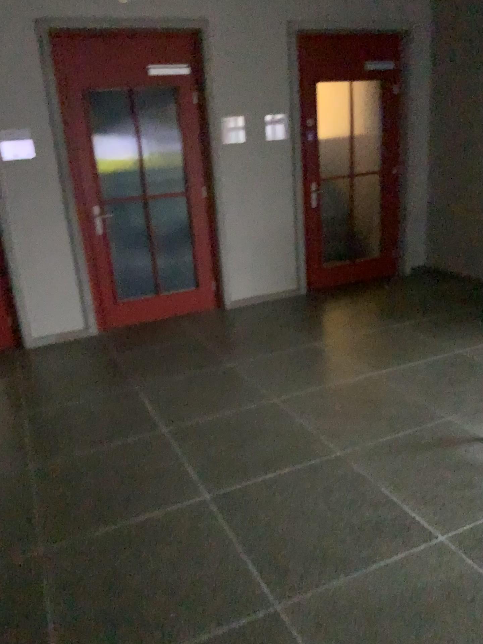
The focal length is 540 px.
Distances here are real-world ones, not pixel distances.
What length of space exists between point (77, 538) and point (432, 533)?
1.37 m

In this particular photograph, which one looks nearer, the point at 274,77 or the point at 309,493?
the point at 309,493

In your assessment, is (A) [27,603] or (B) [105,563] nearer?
(A) [27,603]

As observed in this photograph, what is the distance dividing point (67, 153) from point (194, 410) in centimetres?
244

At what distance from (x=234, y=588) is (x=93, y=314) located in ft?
10.7

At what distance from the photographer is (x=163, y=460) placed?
2.66m

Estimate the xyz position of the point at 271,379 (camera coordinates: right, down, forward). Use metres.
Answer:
(0.20, 0.42, 3.51)

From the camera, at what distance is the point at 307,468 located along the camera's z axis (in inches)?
99.1

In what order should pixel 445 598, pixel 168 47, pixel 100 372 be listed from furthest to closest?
pixel 168 47 → pixel 100 372 → pixel 445 598

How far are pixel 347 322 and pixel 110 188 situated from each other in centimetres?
234

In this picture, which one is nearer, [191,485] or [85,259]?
[191,485]

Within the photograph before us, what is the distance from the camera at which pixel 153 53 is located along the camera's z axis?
4.41m

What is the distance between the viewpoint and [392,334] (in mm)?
4141

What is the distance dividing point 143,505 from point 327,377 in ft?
5.15

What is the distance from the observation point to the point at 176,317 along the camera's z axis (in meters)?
4.92

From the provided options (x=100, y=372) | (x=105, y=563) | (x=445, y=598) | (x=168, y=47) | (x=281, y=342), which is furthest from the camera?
(x=168, y=47)

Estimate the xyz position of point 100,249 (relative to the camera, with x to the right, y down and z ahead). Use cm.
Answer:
(-120, -57, 465)

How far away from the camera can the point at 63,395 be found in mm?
3518

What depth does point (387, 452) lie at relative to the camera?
258 centimetres

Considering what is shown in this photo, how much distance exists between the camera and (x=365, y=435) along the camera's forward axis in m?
2.76

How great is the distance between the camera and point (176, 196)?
4.86 metres

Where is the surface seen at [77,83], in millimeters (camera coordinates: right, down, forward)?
(-1278, -1825, 4246)

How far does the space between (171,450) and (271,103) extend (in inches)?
136
